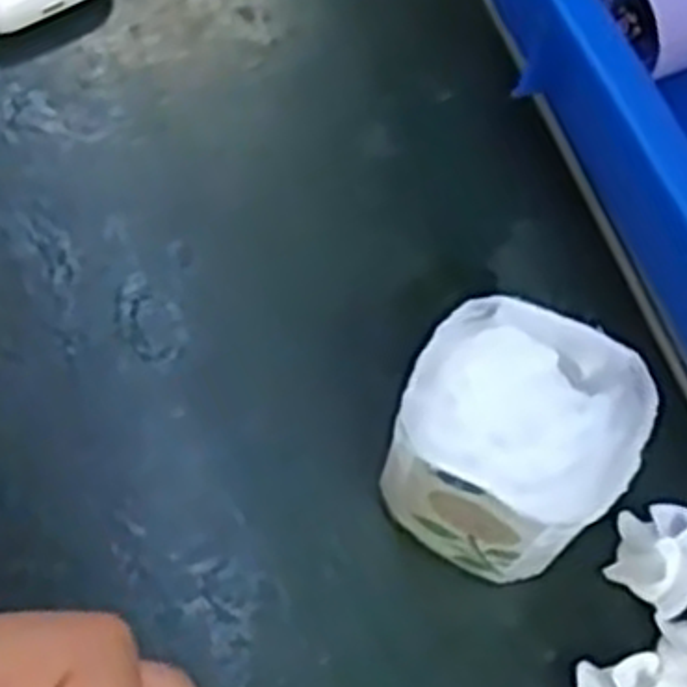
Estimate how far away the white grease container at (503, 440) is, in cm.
36.9
